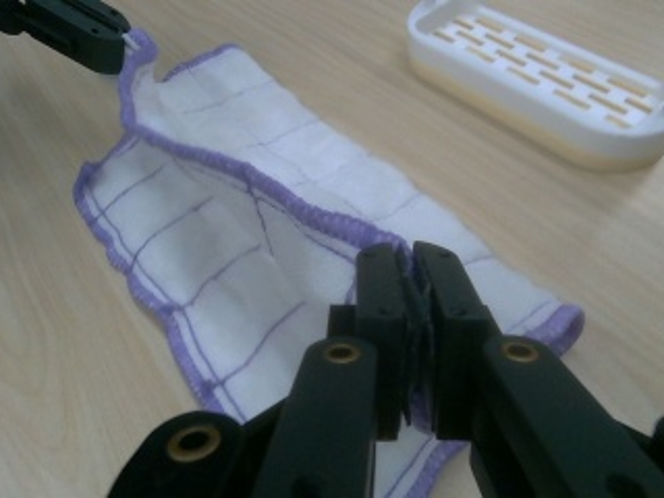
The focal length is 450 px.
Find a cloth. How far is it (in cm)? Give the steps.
Position in the image: (231, 218)
Endpoints: (193, 394), (374, 156)
Size in pixels = sqrt((374 - 193)^2 + (394 - 156)^2) = 299 px
Real size ≈ 14.7 cm
Depth = focal length * real size / size in pixels = 450 * 14.7 / 299 = 22.1 cm
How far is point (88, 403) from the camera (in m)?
0.192
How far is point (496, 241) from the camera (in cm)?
21.3
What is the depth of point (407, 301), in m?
0.091
